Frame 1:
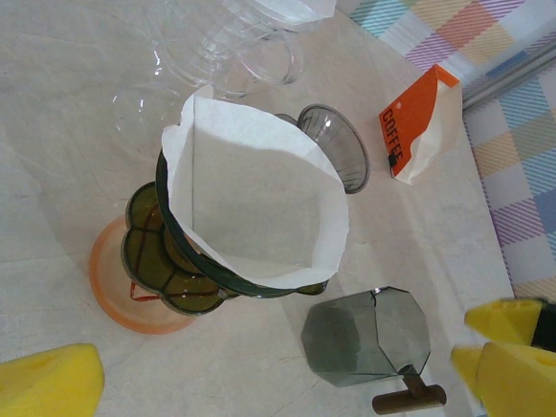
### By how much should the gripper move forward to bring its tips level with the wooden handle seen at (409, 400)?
Roughly 18.4 cm

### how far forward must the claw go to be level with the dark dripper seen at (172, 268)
Roughly 12.8 cm

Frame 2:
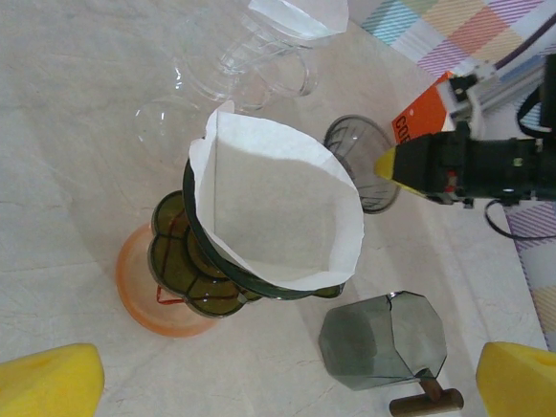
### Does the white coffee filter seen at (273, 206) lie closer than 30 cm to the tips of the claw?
Yes

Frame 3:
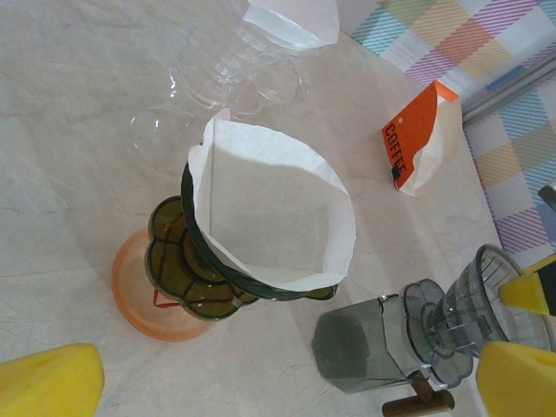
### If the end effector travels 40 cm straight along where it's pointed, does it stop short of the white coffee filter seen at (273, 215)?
No

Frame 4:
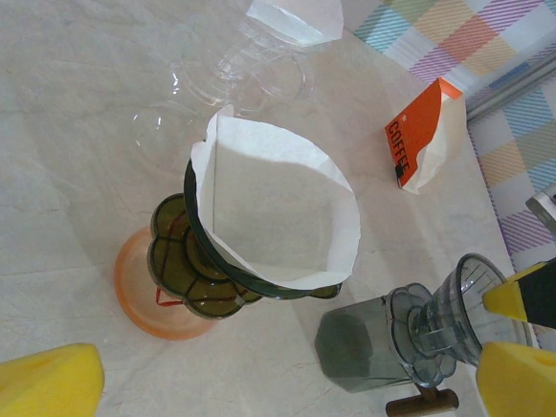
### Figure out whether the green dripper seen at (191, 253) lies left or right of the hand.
Left

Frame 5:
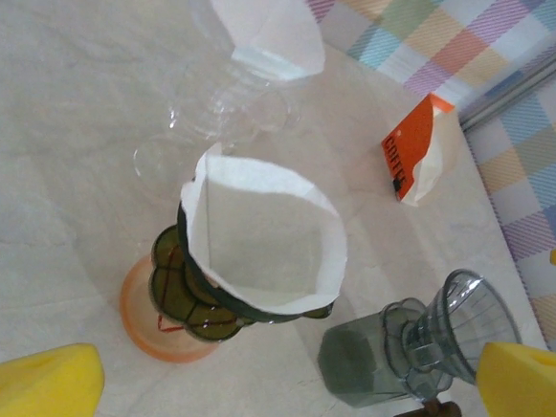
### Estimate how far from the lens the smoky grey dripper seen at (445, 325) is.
Roughly 28.8 cm

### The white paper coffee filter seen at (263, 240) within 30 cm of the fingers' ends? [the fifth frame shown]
Yes

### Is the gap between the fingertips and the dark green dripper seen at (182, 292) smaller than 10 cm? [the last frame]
No

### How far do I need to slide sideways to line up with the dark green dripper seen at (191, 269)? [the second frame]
Left: 6.2 cm

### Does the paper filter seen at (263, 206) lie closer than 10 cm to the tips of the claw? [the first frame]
No

